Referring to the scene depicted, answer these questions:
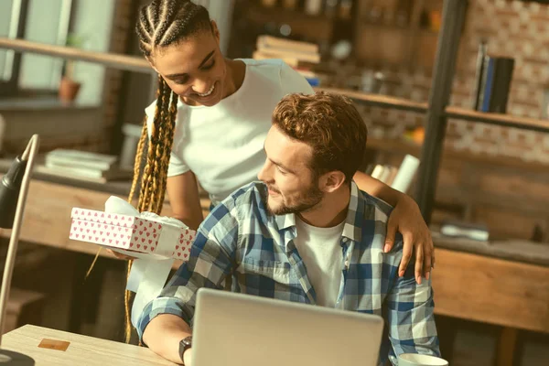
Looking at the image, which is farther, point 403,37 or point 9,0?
point 403,37

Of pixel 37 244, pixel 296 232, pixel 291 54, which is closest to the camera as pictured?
pixel 296 232

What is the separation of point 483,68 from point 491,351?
1.65 metres

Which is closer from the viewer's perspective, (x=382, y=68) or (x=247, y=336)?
(x=247, y=336)

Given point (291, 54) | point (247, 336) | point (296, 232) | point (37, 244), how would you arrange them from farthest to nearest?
point (37, 244) → point (291, 54) → point (296, 232) → point (247, 336)

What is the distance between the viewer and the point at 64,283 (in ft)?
14.3

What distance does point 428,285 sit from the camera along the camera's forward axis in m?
1.83

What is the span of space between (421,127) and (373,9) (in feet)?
3.43

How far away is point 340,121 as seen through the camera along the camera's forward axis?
69.8 inches

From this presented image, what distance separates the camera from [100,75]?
489cm

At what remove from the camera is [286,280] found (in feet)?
6.02

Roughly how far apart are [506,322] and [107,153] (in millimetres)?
2801

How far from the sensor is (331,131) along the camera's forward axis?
1.77m

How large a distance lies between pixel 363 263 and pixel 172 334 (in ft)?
1.57

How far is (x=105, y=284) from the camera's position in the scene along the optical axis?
4309 millimetres

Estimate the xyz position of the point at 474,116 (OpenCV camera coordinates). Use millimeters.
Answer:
(752, -249, 3109)

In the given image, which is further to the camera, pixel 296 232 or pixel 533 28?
pixel 533 28

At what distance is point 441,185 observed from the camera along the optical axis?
626cm

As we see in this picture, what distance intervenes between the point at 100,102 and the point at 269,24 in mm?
2239

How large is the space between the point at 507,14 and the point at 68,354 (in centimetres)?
560

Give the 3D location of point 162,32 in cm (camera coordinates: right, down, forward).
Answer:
(-26, -35, 191)

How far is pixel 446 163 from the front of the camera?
6344mm

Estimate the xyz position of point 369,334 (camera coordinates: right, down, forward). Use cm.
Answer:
(14, 22, 121)
